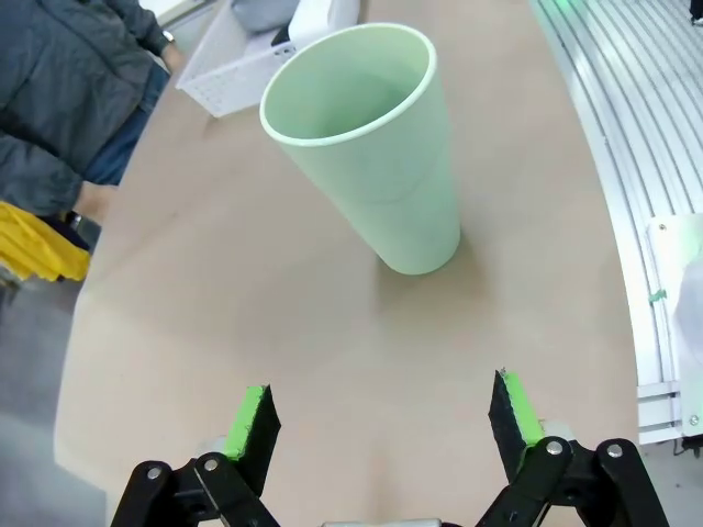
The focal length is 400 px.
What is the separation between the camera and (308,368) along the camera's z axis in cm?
29.7

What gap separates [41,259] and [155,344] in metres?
1.840

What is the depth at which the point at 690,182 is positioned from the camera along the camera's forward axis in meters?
0.231

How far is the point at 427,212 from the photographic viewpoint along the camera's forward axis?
8.71 inches

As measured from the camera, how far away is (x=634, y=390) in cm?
20.4

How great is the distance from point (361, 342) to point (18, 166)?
1.930ft

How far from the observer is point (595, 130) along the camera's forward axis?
0.283 metres

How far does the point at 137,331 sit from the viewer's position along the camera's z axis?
38.2cm

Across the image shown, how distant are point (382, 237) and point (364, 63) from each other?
104 mm

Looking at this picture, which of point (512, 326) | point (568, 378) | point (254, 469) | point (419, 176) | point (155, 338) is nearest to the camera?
point (254, 469)

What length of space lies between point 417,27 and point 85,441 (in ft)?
2.068

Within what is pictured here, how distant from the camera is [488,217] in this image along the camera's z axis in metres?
0.292

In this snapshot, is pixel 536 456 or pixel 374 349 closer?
pixel 536 456

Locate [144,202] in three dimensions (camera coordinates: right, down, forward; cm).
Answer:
(-27.2, -8.8, 47.1)

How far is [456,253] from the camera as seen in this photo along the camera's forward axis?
0.291m

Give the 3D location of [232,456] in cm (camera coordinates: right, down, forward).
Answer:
(-3.4, 5.3, 10.2)

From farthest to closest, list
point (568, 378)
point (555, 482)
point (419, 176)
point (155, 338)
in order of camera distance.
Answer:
point (155, 338), point (568, 378), point (419, 176), point (555, 482)

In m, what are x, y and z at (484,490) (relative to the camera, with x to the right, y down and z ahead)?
(0.085, 0.140, 0.217)

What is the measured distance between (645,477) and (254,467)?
0.112 m

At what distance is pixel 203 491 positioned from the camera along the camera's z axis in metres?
0.091

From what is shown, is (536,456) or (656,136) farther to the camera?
(656,136)

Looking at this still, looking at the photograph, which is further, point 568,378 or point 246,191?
point 246,191

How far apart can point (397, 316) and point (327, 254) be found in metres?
0.084
